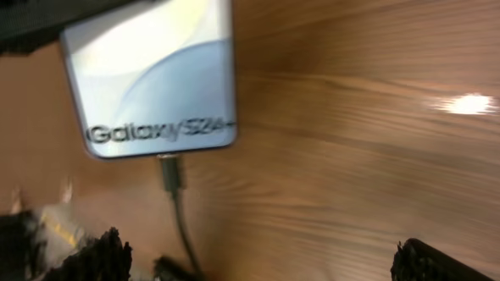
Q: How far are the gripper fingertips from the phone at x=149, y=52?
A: The gap between the jaw tips and the phone at x=149, y=52 is about 10.6 centimeters.
